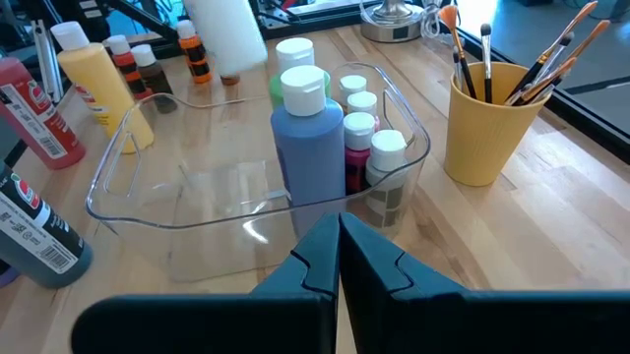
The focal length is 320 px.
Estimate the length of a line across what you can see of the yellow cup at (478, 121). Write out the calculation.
True span ≈ 12.1 cm
Edges: (446, 171), (515, 65)
Apparent span = √((515 − 446)² + (171 − 65)²) = 126 px
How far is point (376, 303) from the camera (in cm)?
6.5
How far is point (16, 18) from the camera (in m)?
0.59
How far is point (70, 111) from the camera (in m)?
0.54
